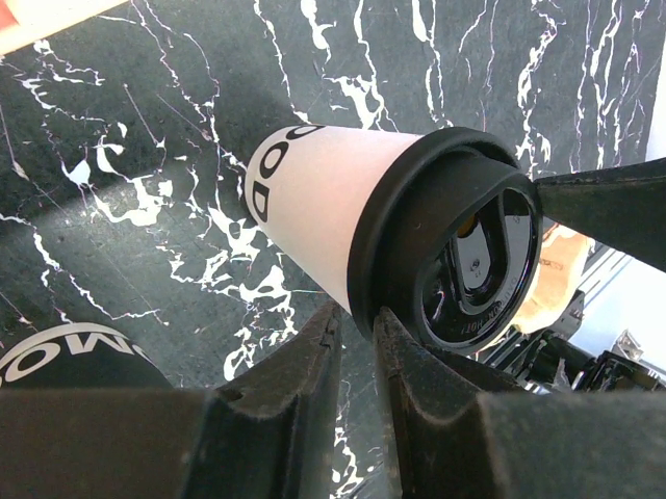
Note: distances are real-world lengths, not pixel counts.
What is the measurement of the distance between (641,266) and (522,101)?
50.5 centimetres

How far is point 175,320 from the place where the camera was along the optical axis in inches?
9.26

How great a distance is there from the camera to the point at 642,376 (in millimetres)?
425

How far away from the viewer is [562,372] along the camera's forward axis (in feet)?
1.601

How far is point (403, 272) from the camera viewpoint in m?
0.137

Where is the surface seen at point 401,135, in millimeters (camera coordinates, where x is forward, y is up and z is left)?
(170, 43, -26)

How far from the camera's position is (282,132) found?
224mm

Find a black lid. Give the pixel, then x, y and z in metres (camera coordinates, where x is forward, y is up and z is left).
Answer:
(464, 255), at (0.150, -0.002, -0.045)

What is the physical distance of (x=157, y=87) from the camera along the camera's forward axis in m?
0.192

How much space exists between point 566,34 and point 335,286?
12.61 inches

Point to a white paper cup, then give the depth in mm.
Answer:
(319,203), 168 mm

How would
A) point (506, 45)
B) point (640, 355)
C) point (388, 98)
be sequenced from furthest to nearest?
1. point (640, 355)
2. point (506, 45)
3. point (388, 98)

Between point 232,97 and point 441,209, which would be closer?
point 441,209

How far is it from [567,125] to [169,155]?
351 millimetres

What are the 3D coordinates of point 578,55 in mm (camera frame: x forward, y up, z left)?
(366, 164, -207)

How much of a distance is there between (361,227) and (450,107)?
192 millimetres

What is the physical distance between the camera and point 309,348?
0.327 feet

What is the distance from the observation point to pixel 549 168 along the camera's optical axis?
0.404 meters

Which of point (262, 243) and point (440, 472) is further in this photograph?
point (262, 243)
